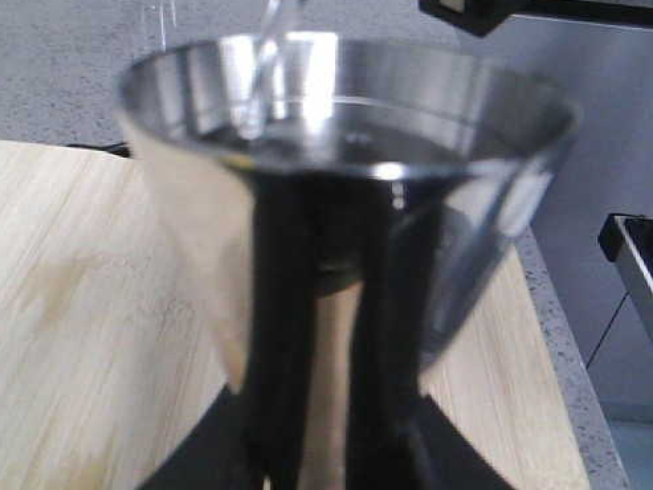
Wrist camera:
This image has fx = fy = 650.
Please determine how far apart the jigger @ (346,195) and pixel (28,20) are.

0.439 meters.

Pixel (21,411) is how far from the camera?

0.188 meters.

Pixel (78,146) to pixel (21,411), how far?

0.166 meters.

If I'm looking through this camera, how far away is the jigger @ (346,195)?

0.061 meters.

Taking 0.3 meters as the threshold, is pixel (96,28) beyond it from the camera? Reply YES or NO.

YES.

